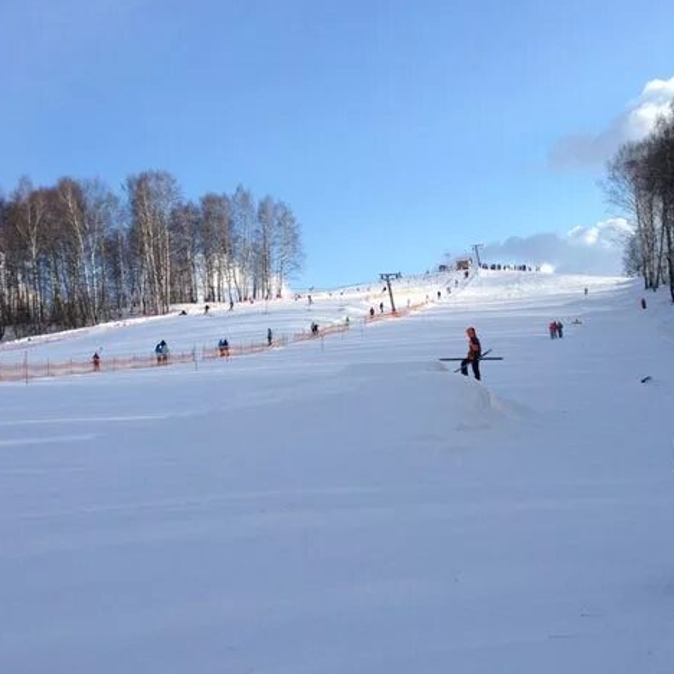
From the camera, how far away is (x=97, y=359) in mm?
30872

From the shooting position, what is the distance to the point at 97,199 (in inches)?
2509

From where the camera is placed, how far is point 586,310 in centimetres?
5113

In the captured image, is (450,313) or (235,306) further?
(235,306)

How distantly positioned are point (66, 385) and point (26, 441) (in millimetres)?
9315

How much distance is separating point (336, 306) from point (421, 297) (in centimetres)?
1482

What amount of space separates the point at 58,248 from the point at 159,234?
27.8ft

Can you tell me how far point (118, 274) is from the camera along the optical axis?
71703 mm

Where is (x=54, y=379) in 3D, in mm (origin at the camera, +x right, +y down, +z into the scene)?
(-9462, 1430, 24910)

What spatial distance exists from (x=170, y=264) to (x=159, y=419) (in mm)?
63549

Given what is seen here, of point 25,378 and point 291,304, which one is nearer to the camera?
point 25,378

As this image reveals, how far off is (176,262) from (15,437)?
65877 millimetres

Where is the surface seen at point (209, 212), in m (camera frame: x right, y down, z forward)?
(-13.20, -12.92, 77.09)

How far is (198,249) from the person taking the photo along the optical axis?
256 ft

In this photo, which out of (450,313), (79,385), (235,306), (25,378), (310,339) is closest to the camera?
(79,385)

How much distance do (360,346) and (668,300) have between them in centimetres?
2340

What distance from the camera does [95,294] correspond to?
2552 inches

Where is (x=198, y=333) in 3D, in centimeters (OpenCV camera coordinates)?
(-903, -22, 4817)

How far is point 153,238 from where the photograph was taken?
65.7 meters

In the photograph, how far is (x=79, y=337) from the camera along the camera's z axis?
169 ft

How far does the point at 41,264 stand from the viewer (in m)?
65.0

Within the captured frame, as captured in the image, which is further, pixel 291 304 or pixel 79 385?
pixel 291 304

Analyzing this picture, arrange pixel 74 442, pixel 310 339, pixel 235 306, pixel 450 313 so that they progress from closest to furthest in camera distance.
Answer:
pixel 74 442 < pixel 310 339 < pixel 450 313 < pixel 235 306
